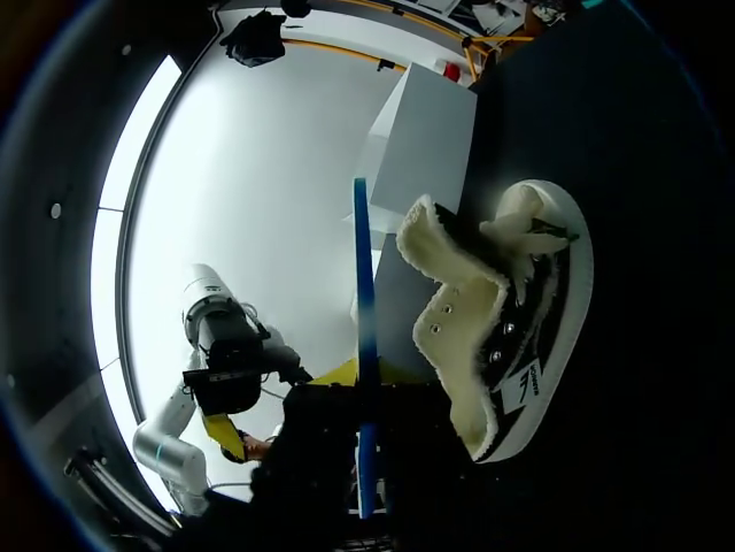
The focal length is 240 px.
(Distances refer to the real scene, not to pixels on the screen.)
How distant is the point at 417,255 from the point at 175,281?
176.1cm

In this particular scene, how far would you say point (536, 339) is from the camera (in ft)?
0.42

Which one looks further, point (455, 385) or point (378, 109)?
point (378, 109)

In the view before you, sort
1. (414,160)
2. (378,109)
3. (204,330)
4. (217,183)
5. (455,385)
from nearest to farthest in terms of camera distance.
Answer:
(455,385)
(204,330)
(414,160)
(217,183)
(378,109)

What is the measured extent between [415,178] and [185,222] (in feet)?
5.33

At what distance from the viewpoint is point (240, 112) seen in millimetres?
1266

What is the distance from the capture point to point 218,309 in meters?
0.27

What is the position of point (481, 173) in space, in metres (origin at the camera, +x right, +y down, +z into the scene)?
(0.168, -0.151, 0.312)

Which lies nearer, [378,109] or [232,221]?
[232,221]

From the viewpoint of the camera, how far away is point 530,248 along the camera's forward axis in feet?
0.43

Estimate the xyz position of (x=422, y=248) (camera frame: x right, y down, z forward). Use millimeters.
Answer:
(39, -19, 177)

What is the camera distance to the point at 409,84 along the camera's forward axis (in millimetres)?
306

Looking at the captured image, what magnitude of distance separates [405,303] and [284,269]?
116.7 centimetres

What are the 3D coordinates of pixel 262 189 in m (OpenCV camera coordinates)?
(-0.689, -0.545, 1.384)

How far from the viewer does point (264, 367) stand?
23.2 cm

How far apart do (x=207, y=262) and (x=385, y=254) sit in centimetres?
128.6

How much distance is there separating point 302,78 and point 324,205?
3.457 ft

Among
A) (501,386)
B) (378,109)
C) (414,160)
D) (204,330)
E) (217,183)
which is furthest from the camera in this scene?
(378,109)

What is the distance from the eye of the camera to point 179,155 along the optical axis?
1196mm

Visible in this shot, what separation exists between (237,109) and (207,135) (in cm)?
28.2

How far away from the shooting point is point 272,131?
1348 millimetres

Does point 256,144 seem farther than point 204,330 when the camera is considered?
Yes

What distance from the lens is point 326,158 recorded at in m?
1.46
